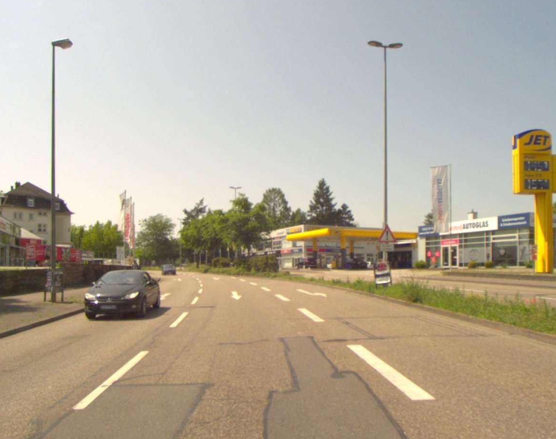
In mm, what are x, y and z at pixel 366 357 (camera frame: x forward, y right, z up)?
(7267, 1482, -2356)

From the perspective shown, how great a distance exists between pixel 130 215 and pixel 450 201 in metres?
29.9

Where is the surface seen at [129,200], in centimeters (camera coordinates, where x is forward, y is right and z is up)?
(4386, -1512, 184)

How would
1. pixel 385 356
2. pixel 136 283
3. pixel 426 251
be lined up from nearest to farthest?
1. pixel 385 356
2. pixel 136 283
3. pixel 426 251

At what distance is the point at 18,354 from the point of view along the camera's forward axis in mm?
7966

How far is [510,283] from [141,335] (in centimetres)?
1992

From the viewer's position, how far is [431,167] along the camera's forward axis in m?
33.3

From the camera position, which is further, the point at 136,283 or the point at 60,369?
the point at 136,283

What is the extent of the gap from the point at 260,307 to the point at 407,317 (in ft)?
17.9

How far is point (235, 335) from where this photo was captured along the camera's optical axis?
31.9 feet

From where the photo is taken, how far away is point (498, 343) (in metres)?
8.34

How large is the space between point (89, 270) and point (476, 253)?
33878mm

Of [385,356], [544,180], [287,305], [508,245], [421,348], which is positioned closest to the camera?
[385,356]

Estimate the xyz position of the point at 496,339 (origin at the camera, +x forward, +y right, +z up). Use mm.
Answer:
(8913, 4438, -2471)

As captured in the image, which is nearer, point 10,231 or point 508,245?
point 508,245

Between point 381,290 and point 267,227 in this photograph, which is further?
point 267,227

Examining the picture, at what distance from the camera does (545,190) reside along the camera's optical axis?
24.9m

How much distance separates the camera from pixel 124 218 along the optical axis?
40.0m

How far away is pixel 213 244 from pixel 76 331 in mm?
55525

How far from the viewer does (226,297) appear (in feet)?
64.8

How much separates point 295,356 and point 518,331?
466 cm

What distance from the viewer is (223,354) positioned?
7609mm

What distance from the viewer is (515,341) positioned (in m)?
8.42
